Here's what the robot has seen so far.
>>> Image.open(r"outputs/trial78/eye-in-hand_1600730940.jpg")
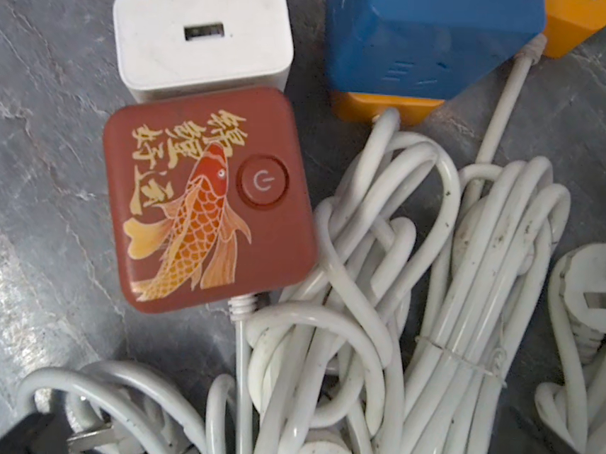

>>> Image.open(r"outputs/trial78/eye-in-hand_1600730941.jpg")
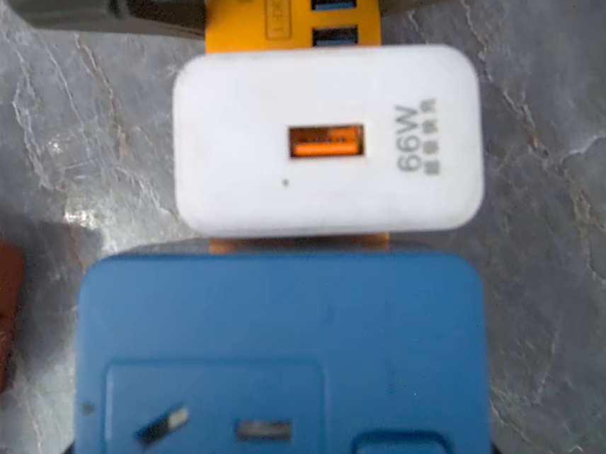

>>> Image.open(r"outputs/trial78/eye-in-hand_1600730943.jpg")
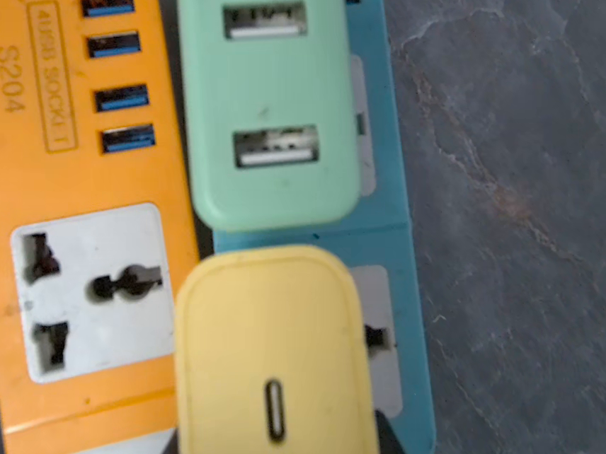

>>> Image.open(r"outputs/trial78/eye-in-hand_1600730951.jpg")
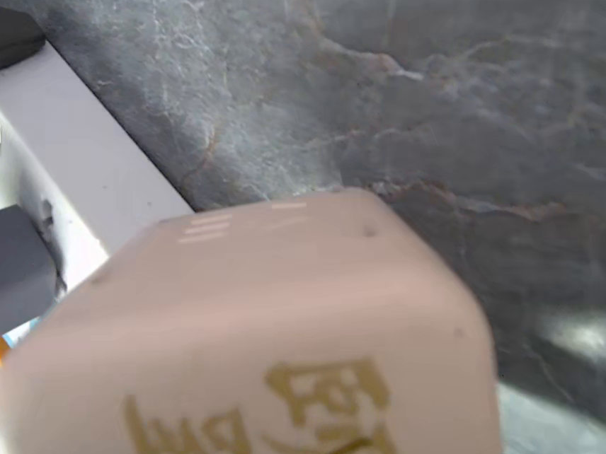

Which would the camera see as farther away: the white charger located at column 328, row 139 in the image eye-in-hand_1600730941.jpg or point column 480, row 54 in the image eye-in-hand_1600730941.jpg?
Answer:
point column 480, row 54 in the image eye-in-hand_1600730941.jpg
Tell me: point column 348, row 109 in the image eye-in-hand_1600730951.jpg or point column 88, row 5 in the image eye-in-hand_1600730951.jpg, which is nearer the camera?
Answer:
point column 348, row 109 in the image eye-in-hand_1600730951.jpg
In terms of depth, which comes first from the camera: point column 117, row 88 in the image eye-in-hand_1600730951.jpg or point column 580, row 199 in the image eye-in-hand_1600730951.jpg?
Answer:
point column 580, row 199 in the image eye-in-hand_1600730951.jpg
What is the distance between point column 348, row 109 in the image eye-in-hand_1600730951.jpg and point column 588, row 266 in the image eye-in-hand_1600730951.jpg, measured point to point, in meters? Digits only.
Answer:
0.051
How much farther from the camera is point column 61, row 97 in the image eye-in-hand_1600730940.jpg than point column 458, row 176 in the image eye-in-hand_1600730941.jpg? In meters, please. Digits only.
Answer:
0.143
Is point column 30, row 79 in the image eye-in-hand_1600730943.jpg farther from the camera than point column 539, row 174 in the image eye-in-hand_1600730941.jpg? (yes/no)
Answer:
no
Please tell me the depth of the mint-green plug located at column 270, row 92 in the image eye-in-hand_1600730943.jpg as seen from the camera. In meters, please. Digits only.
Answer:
0.077
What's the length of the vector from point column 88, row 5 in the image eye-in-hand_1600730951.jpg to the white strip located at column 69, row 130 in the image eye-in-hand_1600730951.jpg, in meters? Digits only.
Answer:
0.036
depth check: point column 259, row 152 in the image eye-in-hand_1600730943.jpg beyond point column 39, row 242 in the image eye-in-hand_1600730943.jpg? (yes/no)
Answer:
no
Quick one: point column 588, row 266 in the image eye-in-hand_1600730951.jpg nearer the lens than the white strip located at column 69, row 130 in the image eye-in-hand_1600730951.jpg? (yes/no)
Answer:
yes
